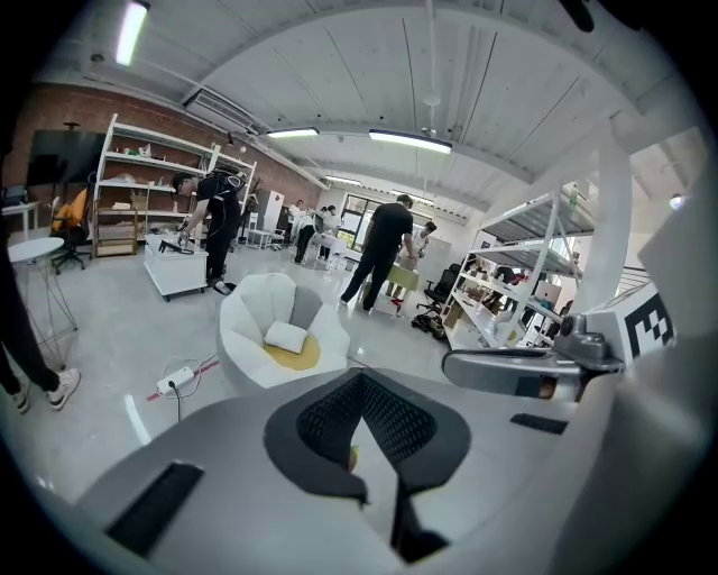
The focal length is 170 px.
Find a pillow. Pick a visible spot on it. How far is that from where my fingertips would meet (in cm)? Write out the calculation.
Where the fingertips would meet: pixel (371, 365), depth: about 11.0 cm
Pillow: pixel (285, 336), depth: about 95.1 cm
Forward = object depth - fingertip depth = 95.1 - 11.0 = 84.1 cm
Right of the fingertips: about -45.4 cm
Down from the fingertips: about 24.2 cm
Straight-line distance = sqrt(forward^2 + right^2 + down^2) = sqrt(84.1^2 + (-45.4)^2 + 24.2^2) = 98.6 cm
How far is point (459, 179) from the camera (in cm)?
295.5
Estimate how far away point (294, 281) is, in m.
2.71
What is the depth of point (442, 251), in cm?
520.4
